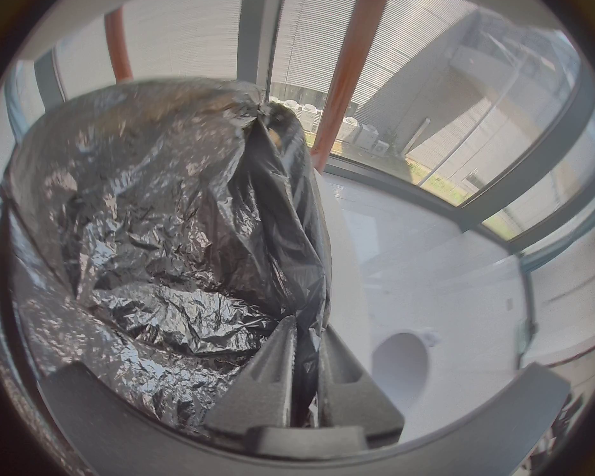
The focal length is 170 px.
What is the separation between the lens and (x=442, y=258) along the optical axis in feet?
2.429

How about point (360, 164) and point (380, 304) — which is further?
point (360, 164)

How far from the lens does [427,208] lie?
33.96 inches

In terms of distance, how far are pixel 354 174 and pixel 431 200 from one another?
0.555 metres

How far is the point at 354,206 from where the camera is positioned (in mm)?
705

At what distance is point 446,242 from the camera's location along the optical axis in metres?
0.807

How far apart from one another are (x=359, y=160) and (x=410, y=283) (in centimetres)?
63.6

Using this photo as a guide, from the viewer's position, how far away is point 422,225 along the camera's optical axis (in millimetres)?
787

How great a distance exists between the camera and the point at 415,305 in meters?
0.592

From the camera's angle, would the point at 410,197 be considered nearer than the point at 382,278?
No

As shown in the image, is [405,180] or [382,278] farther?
[405,180]

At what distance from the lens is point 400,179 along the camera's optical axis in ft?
2.645

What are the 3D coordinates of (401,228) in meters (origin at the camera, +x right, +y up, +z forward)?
(0.505, 0.044, 0.729)

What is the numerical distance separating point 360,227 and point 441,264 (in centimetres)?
55.3

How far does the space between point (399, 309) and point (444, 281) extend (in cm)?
40.0

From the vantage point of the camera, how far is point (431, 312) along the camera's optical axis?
1.964ft

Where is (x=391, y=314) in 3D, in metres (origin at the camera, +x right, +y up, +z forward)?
(0.358, -0.294, 0.552)

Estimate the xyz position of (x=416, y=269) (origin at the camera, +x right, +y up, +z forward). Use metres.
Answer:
(0.544, -0.148, 0.659)

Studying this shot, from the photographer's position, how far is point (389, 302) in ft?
1.871

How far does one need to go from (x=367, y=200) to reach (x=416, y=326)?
1.982 feet

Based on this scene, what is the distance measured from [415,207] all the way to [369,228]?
16.78 inches
